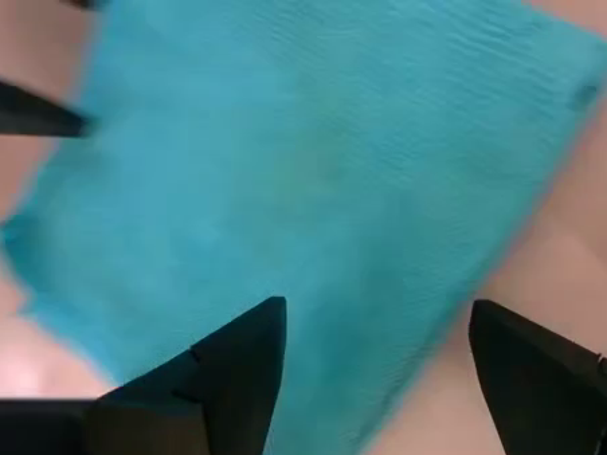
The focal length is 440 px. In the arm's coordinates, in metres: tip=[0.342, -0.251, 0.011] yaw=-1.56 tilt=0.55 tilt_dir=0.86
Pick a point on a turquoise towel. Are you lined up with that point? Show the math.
Turquoise towel: at (316, 160)
Where the gripper would land: (398, 313)
Offset right in the picture ≈ -0.023 m
Offset up in the picture ≈ 0.044 m
Picture right, in the arm's axes = (cos(yaw), sin(yaw)) = (cos(-1.56), sin(-1.56)) = (0.011, -1.000)
Picture up, in the arm's axes = (-sin(yaw), cos(yaw)) = (1.000, 0.011)
Move = offset right × picture right + offset up × picture up = -0.023 × (0.011, -1.000) + 0.044 × (1.000, 0.011) = (0.044, 0.023) m
Target = tip + move = (0.342, -0.251) + (0.044, 0.023) = (0.386, -0.228) m
Distance to move = √(0.044² + 0.023²) = 0.050 m
Lined up (within 0.02 m)? 0.050 ≥ 0.02, so no
